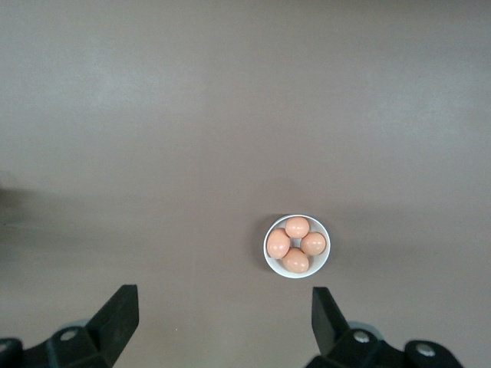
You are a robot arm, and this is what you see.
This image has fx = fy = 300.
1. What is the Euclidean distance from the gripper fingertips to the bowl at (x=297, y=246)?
I'd put it at 0.402 m.
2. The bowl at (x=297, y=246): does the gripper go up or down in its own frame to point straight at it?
Move down.
